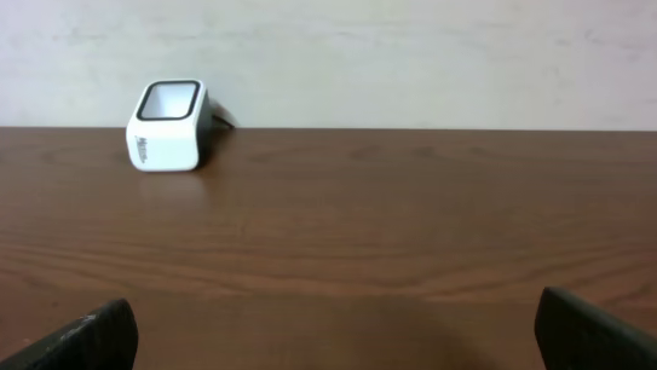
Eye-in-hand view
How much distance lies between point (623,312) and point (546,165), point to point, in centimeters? about 24 centimeters
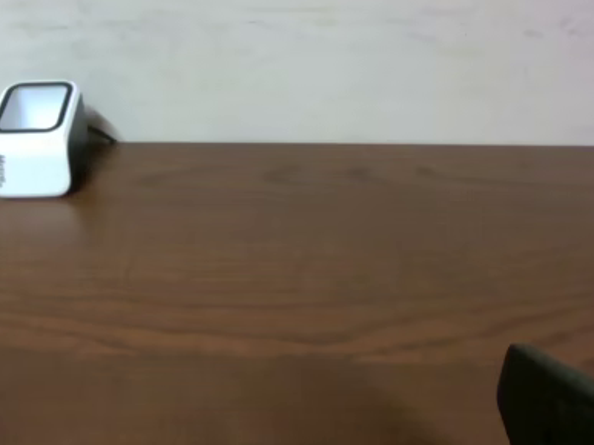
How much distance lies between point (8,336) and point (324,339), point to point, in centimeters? about 21 centimeters
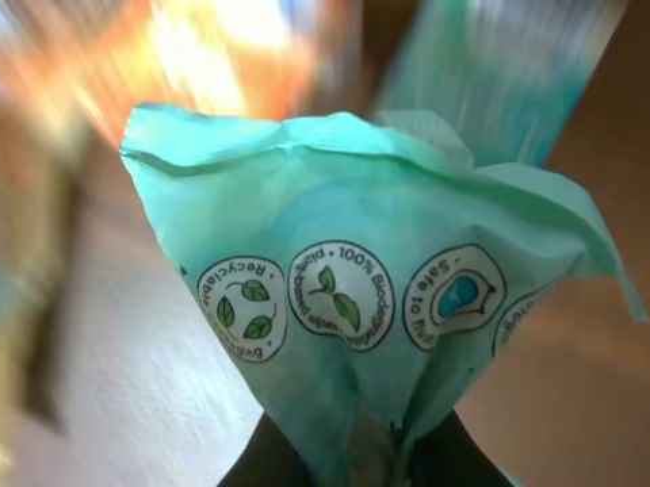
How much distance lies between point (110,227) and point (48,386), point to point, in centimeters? about 7 centimeters
